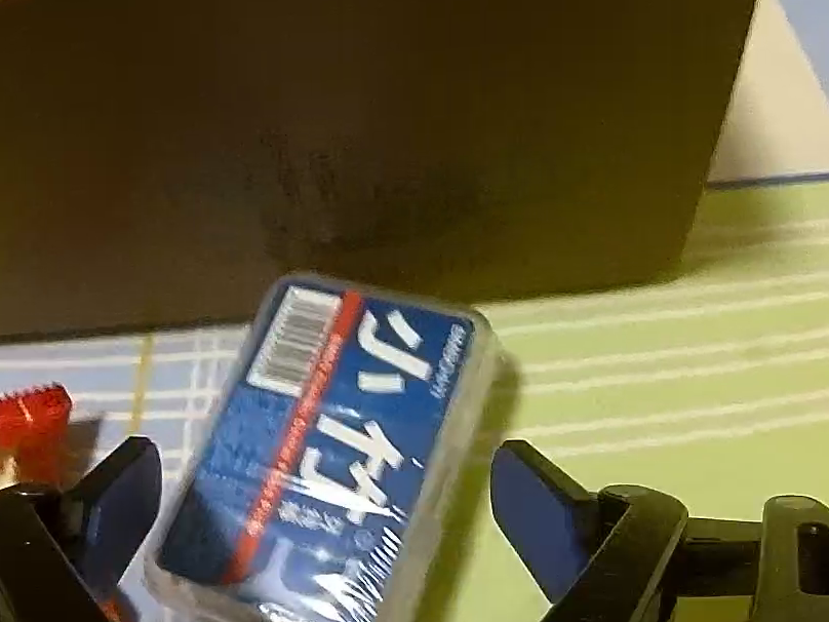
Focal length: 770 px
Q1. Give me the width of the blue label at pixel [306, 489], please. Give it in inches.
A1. 1.5

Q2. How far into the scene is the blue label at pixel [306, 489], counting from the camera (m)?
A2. 0.126

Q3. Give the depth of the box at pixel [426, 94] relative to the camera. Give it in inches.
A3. 5.4

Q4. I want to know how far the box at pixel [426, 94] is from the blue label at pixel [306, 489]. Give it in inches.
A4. 2.9

